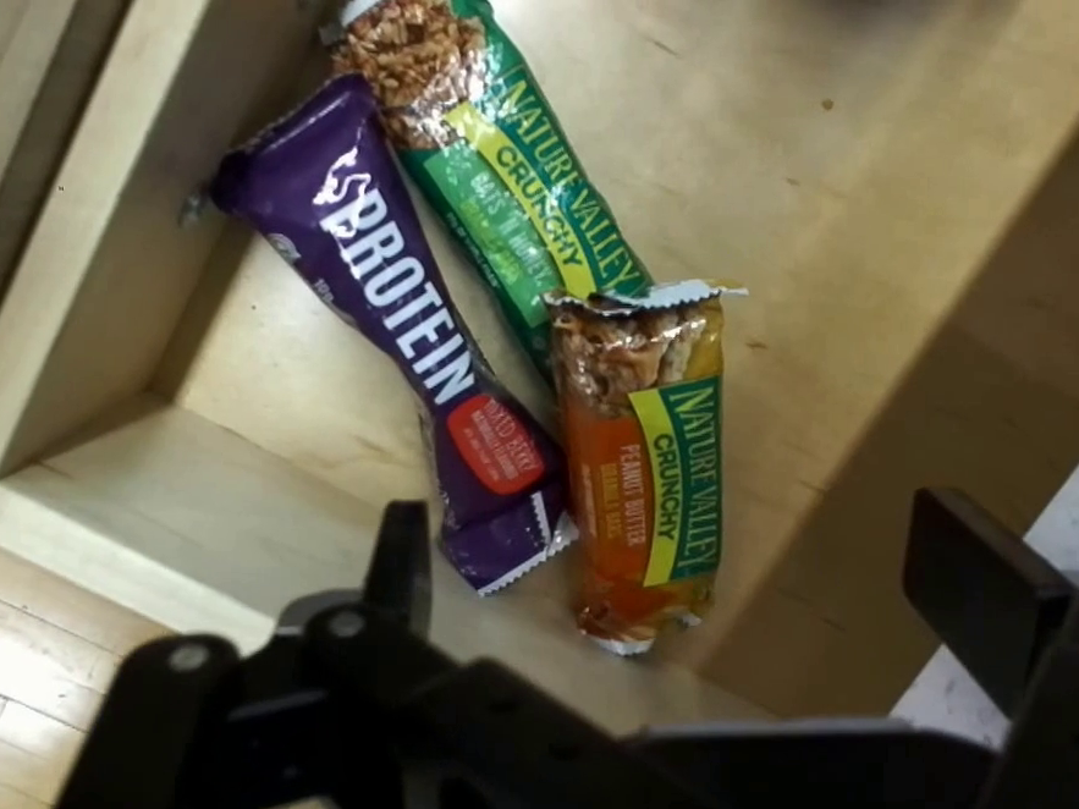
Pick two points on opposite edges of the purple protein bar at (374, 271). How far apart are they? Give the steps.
True size ≈ 14.5 cm
Edges: (276, 120), (558, 551)
Apparent size = √((558 − 276)² + (551 − 120)²) = 515 px
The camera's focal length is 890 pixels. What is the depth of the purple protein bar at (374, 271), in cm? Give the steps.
Depth = focal length × true size / apparent size = 890 × 14.5 / 515 = 25.1 cm
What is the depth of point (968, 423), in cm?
27.9
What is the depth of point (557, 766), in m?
0.081
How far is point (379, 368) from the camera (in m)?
0.272
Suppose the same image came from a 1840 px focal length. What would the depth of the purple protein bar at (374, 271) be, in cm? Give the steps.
Depth = focal length × true size / apparent size = 1840 × 14.5 / 515 = 51.8 cm
